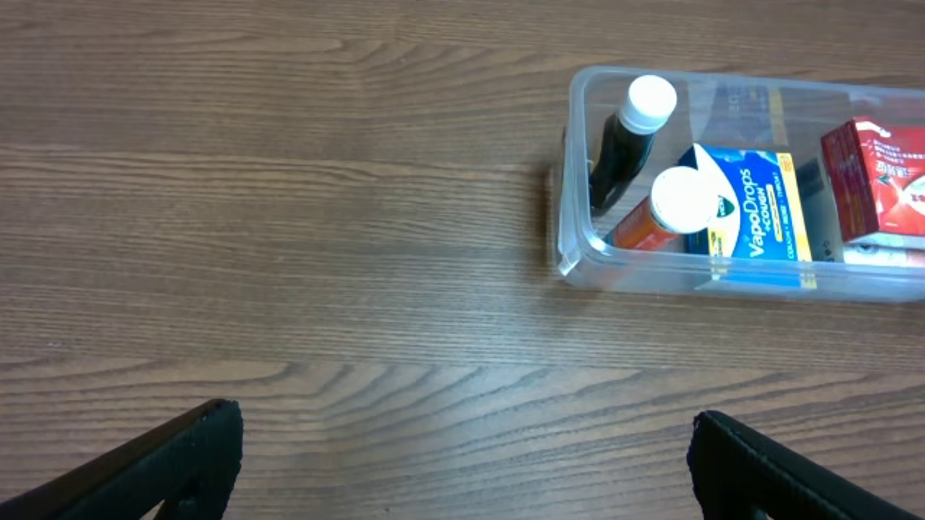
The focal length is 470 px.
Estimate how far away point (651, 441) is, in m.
0.33
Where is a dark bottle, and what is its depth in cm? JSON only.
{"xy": [630, 127], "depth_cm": 29.1}
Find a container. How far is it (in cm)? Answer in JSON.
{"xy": [737, 113], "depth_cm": 33.6}
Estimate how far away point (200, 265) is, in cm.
34.5
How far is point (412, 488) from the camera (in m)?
0.31
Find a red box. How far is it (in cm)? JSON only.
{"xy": [872, 152], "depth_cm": 32.1}
